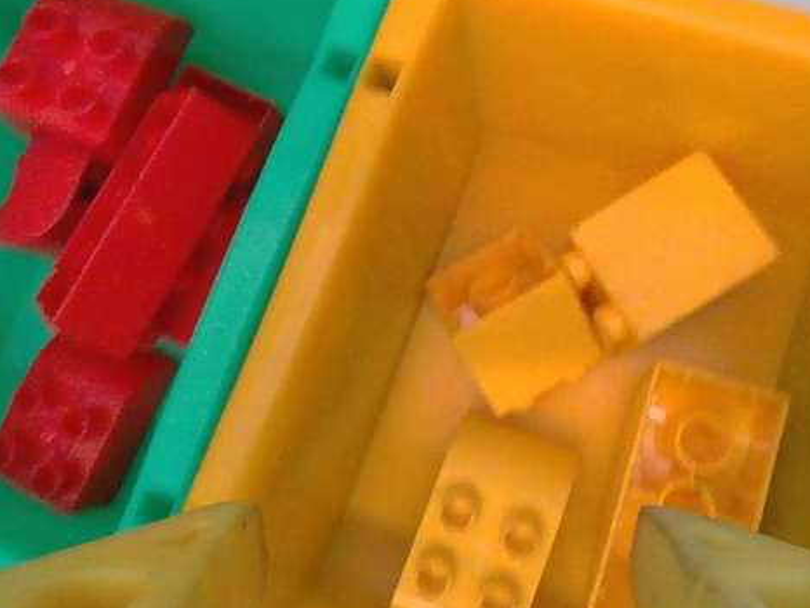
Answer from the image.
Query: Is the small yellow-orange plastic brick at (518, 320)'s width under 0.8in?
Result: No.
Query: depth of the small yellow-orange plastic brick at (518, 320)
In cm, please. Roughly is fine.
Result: That's 17cm.
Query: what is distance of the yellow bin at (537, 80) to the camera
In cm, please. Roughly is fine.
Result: Roughly 16cm from the viewpoint.
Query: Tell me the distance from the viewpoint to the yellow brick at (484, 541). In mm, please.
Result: That's 164mm.
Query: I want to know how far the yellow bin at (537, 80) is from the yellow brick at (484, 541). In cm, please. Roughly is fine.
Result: approx 11cm
